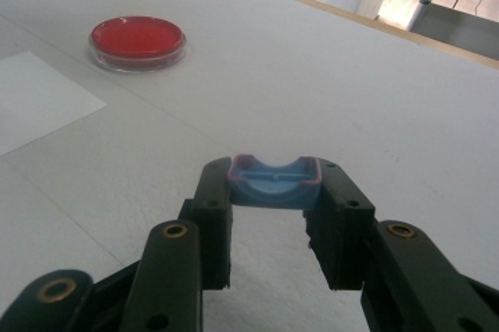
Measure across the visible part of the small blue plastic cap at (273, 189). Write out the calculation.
Physical size ≈ 1.0 cm
Edge pixels: (273, 207), (274, 166)
Size in the image = sqrt((274 - 273)^2 + (207 - 166)^2) = 41 px
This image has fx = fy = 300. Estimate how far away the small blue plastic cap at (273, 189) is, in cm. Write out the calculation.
Distance from the camera = focal length * physical size / size in the image = 300 * 1.0 / 41 = 7.3 cm
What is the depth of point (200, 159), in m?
0.18
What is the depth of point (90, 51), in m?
0.26
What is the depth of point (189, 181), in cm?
17.1
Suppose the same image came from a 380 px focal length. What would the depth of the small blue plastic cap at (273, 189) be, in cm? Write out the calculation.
Distance from the camera = focal length * physical size / size in the image = 380 * 1.0 / 41 = 9.3 cm
